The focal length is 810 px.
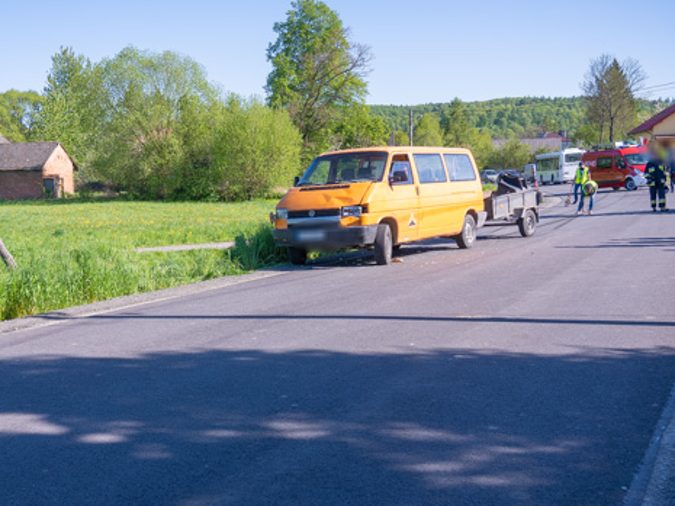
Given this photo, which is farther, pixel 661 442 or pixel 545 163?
pixel 545 163

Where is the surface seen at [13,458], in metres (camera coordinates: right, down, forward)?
(-1.97, 1.25, 4.75)

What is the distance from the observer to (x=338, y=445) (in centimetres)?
500

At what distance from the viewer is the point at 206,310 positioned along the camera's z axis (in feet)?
34.6

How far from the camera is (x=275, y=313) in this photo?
10.1 meters

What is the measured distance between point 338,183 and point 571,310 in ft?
22.4

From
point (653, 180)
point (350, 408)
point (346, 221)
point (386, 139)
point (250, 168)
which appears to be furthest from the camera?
point (386, 139)

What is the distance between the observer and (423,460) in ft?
15.5

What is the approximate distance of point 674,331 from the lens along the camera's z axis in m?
8.61

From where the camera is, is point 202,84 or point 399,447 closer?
point 399,447

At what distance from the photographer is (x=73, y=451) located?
488 cm

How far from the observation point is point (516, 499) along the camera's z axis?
4138 millimetres

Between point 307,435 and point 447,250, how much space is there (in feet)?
45.0

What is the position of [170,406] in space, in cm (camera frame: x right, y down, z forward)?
(-124, 114, 588)

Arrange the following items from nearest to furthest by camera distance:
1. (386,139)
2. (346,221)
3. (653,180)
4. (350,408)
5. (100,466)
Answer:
(100,466) < (350,408) < (346,221) < (653,180) < (386,139)

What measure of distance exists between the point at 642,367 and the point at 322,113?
6012cm

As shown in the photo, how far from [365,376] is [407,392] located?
2.02 feet

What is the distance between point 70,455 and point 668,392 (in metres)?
4.39

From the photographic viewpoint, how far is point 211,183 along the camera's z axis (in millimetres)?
59411

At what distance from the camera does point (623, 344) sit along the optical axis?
800 cm

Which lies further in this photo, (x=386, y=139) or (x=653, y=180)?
(x=386, y=139)

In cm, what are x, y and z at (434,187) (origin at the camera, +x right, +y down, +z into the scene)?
(198, -133, 1698)

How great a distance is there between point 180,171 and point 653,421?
5826cm
